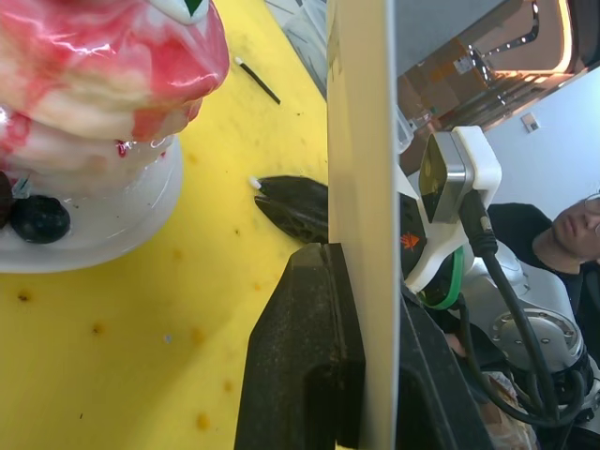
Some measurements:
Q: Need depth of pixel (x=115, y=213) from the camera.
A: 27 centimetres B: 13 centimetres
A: B: 13 centimetres
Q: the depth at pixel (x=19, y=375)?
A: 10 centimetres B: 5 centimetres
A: A: 10 centimetres
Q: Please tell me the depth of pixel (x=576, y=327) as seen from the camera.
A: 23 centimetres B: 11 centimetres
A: A: 23 centimetres
